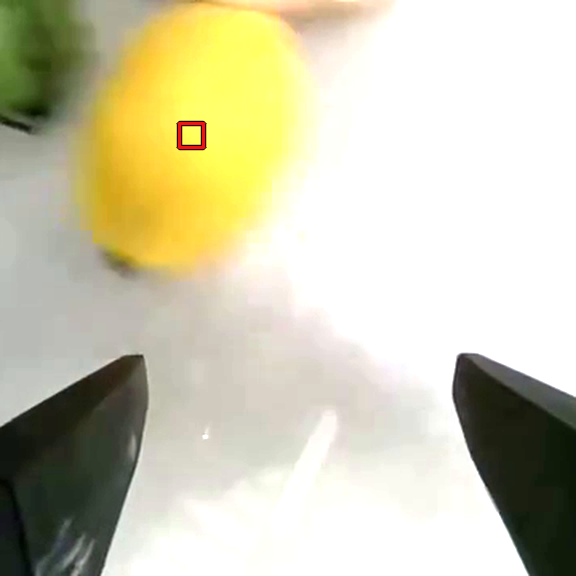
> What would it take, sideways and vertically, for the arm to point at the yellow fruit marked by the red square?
Left by 1.0 inches, up by 1.9 inches
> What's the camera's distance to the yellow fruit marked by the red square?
4.5 inches
